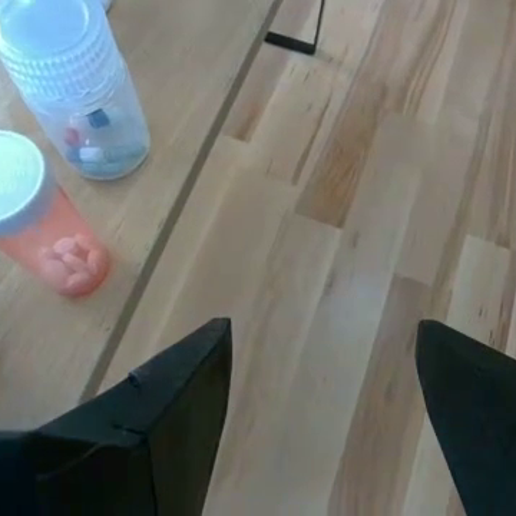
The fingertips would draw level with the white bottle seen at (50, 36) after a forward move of 1.9 in.
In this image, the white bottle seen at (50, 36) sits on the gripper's left.
